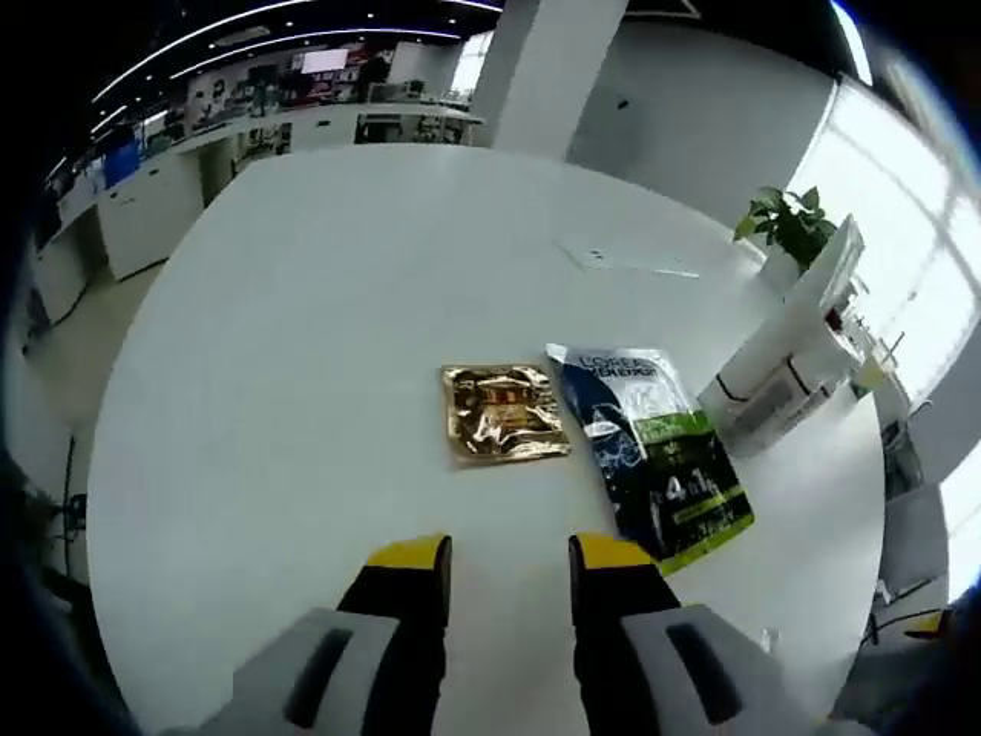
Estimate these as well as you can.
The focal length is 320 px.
so where's the flat white card relative to the camera? x, y, z please, in centimeters, axes x forward, y left, z up. (36.6, -15.7, 16.5)
What is the position of the gold sachet in centimeters, measured from the camera along the axes x forward, y left, z up? (16.7, 0.2, -1.2)
